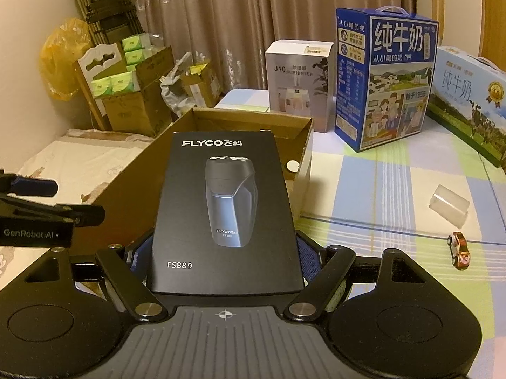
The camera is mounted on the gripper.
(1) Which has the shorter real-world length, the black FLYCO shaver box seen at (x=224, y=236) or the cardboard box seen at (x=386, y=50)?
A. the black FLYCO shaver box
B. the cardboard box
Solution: A. the black FLYCO shaver box
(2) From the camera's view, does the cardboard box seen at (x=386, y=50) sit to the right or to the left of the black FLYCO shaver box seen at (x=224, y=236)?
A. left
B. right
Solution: B. right
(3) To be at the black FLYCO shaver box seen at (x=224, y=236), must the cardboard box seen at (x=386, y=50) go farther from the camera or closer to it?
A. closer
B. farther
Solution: A. closer
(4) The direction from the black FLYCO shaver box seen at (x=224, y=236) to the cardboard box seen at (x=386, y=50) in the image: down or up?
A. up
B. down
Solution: A. up
